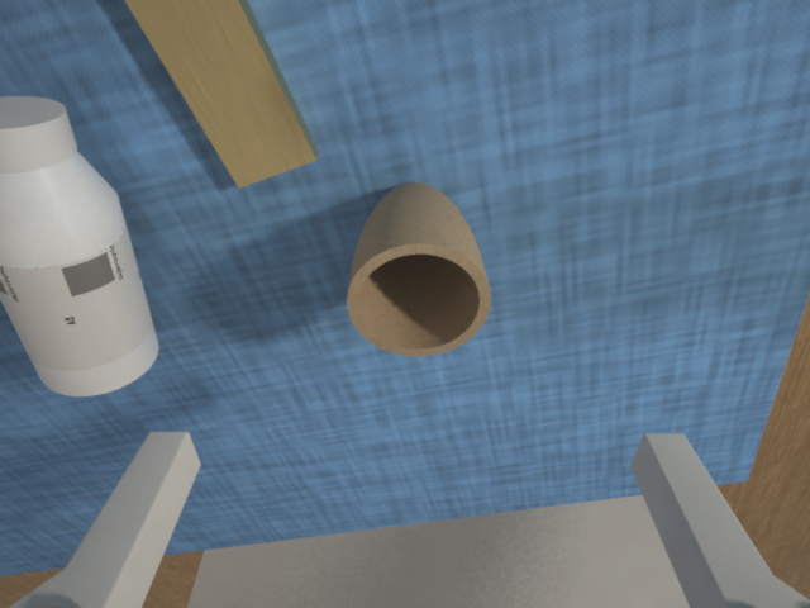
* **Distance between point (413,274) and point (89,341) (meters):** 0.125 m
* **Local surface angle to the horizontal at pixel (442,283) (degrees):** 82 deg
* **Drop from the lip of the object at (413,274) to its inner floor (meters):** 0.055 m
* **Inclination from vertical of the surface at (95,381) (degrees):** 67 deg
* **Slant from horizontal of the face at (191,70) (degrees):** 0 deg
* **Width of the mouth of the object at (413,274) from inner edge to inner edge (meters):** 0.038 m
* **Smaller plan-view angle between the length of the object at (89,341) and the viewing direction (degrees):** 6 deg
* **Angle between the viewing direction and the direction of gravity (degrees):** 39 deg
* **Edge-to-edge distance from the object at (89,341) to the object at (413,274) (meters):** 0.086 m
